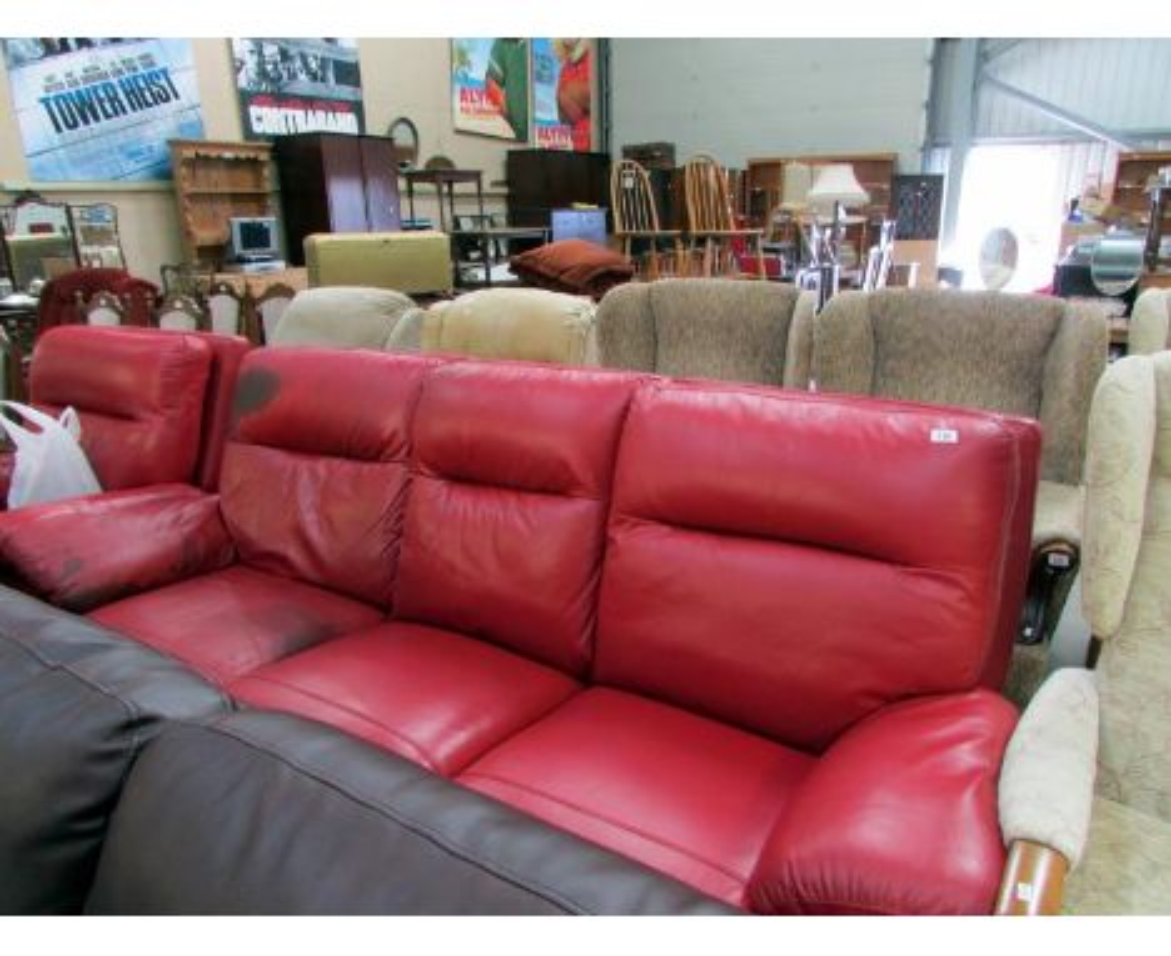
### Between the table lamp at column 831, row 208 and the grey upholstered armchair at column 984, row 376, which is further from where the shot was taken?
the table lamp

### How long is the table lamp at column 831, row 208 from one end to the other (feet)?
1.8 feet

